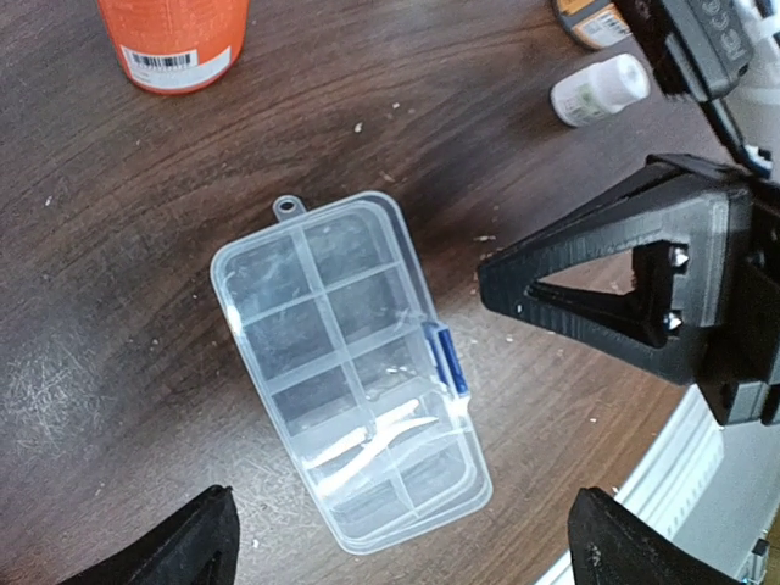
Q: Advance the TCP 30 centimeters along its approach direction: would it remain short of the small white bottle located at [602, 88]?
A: no
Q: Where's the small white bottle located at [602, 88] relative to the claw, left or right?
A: right
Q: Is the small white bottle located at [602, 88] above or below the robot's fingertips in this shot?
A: above
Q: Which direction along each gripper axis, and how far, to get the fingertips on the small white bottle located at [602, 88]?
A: right 10.0 centimeters; up 11.6 centimeters; forward 13.9 centimeters
